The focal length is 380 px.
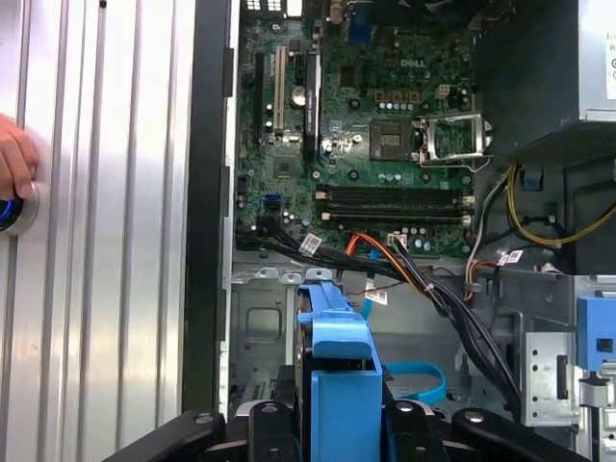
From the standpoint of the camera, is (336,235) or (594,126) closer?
(594,126)

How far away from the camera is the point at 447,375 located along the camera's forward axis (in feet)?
1.33

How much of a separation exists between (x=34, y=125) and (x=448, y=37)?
451mm

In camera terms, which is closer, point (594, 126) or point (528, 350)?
point (528, 350)

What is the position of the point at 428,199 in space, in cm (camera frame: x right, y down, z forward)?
(12.5, -3.6, 38.6)

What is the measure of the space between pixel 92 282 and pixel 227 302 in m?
0.24

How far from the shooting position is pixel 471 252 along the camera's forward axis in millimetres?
393

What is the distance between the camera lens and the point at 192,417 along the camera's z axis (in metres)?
0.11

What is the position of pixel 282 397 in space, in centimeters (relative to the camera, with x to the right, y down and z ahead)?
(-0.8, 5.4, 12.8)

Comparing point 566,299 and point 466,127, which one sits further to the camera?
point 466,127

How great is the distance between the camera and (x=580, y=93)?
25.8 centimetres

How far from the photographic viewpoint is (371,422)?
0.370 ft

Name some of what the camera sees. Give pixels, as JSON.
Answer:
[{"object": "blue-ringed button", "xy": [12, 206]}]

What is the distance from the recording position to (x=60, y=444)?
0.39 m

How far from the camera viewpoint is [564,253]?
40.1 centimetres

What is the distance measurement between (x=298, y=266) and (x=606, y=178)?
297 mm

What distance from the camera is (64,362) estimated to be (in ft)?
1.29

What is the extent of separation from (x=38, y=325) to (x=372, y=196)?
14.64 inches
